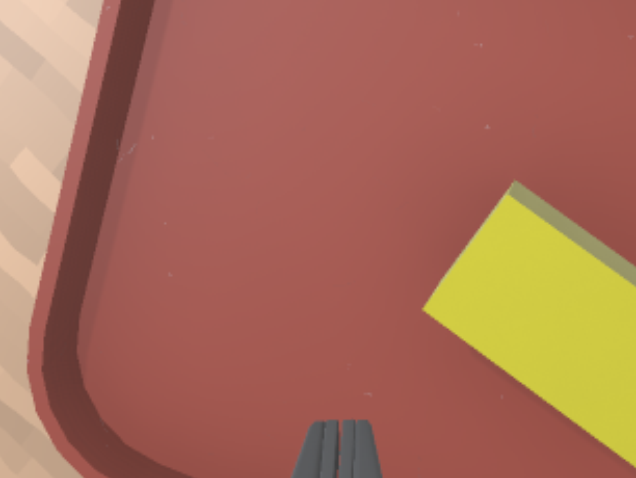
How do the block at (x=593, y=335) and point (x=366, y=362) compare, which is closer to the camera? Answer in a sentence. Comparing the block at (x=593, y=335) with point (x=366, y=362), the nearer to the camera is the block at (x=593, y=335).
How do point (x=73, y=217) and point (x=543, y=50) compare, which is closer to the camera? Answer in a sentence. Comparing point (x=73, y=217) with point (x=543, y=50), the nearer to the camera is point (x=543, y=50).
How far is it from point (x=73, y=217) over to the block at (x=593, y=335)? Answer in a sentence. The segment joining point (x=73, y=217) and the block at (x=593, y=335) has a length of 150 millimetres.
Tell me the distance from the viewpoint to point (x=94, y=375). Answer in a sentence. Along the camera's viewing axis, point (x=94, y=375) is 270 millimetres out.
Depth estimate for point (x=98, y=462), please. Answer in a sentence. The camera sees point (x=98, y=462) at a depth of 258 millimetres.
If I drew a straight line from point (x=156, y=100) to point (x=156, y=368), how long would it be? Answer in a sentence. The distance separating point (x=156, y=100) and point (x=156, y=368) is roughly 84 millimetres.
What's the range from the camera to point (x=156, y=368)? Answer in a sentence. Seen from the camera, point (x=156, y=368) lies at a depth of 263 millimetres.
